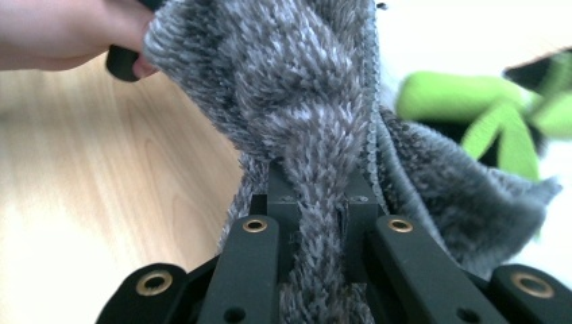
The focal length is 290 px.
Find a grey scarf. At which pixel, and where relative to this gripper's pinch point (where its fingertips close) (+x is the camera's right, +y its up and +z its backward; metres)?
[304, 122], offset (-0.004, 0.017, 0.032)

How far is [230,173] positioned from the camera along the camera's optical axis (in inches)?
8.60

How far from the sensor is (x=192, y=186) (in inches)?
8.44

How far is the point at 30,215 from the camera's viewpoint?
0.208 m

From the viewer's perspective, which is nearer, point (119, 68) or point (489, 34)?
point (119, 68)

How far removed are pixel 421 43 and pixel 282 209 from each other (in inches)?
10.70

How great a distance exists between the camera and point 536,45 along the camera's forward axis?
0.901 feet

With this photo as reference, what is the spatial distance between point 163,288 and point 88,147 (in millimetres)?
227

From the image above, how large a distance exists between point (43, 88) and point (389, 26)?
33.4 centimetres

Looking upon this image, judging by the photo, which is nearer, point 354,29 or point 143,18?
point 354,29

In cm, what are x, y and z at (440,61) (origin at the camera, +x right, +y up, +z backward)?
(14.3, 9.2, -26.8)

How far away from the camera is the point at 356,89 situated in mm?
81

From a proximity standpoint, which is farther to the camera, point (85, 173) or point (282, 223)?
point (85, 173)

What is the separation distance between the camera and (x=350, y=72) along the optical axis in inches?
3.11

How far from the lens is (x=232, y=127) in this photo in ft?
0.309

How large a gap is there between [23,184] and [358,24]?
0.866 feet

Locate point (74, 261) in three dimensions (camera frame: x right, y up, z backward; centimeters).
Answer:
(-13.9, -6.6, -19.2)

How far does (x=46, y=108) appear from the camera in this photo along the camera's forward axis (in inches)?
10.05
